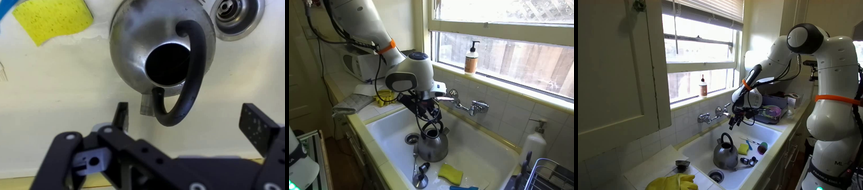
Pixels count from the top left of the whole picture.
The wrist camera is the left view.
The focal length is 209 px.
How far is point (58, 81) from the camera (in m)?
0.458
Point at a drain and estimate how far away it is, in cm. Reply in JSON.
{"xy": [238, 12], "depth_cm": 43.1}
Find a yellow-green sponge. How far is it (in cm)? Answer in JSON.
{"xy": [53, 16], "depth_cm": 36.9}
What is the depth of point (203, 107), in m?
0.512
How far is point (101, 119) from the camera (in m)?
0.514
